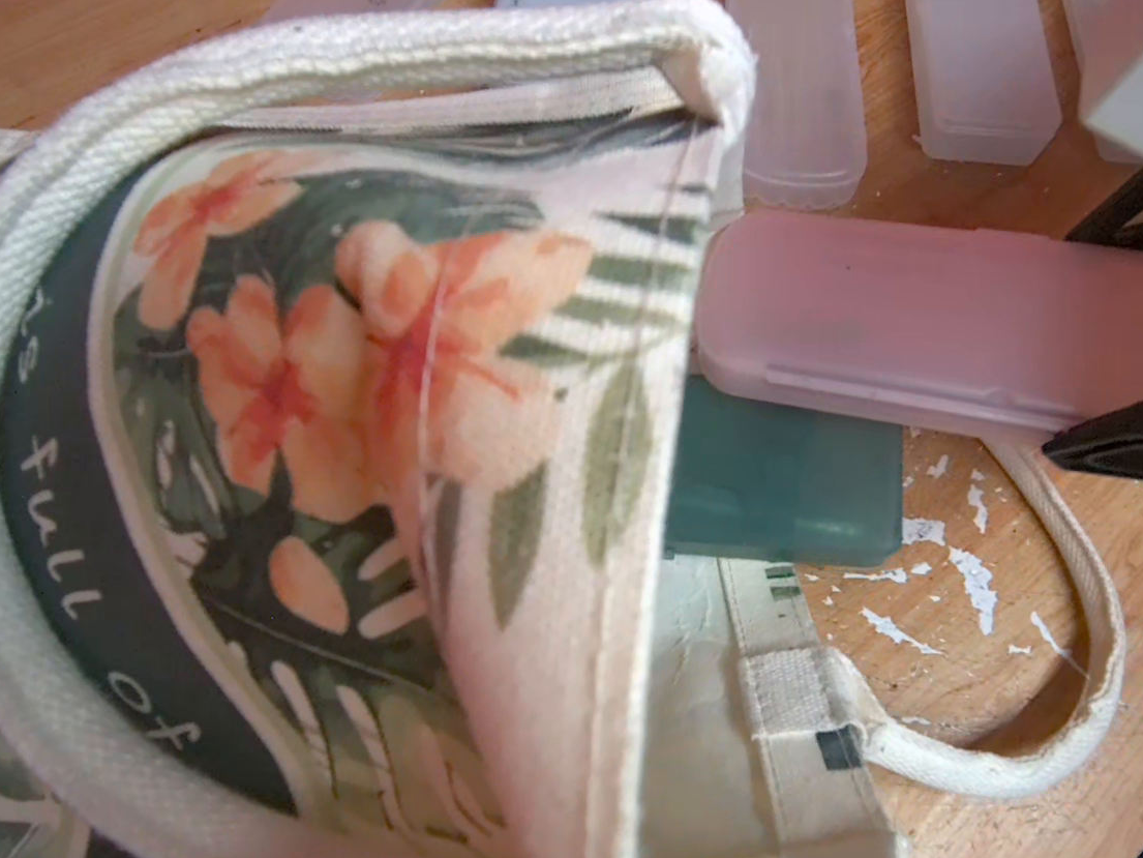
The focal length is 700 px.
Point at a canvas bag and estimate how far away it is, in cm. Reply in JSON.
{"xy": [632, 56], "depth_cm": 12.2}
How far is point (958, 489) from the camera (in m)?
0.333
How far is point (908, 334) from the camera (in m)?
0.229
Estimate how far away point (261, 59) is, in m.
0.151
